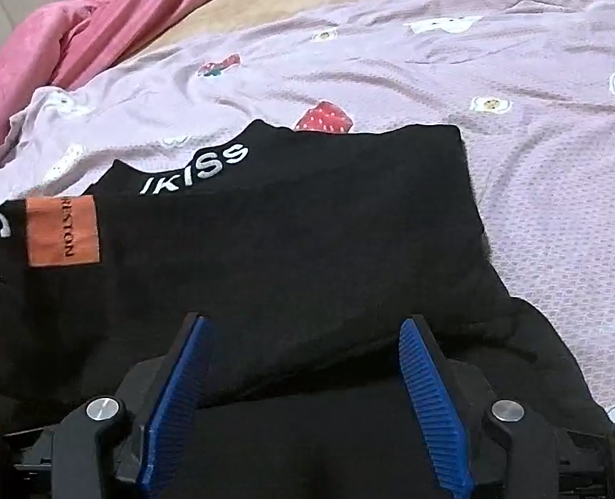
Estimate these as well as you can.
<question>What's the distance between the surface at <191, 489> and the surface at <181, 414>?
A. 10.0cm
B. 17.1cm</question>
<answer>A. 10.0cm</answer>
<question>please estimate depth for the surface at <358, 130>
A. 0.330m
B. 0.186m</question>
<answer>A. 0.330m</answer>
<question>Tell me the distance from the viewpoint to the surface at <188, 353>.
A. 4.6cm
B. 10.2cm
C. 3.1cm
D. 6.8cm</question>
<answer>B. 10.2cm</answer>
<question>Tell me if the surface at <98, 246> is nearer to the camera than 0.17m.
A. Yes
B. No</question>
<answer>B. No</answer>
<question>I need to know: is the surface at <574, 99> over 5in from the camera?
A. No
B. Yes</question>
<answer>B. Yes</answer>
